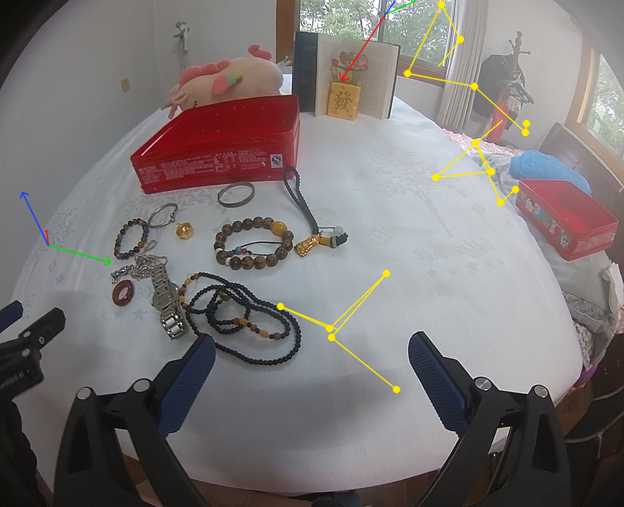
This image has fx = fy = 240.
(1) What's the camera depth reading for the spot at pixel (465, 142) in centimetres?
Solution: 127.4cm
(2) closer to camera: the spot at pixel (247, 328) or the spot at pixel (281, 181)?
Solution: The spot at pixel (247, 328)
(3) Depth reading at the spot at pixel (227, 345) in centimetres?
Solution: 17.2cm
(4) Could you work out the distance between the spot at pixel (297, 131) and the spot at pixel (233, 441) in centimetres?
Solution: 37.9cm
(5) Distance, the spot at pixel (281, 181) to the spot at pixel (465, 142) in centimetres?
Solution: 167.7cm
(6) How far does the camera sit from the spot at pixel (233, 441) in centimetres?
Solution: 12.7cm
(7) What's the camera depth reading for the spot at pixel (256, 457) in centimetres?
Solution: 12.1cm
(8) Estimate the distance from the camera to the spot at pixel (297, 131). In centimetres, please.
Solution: 32.0cm
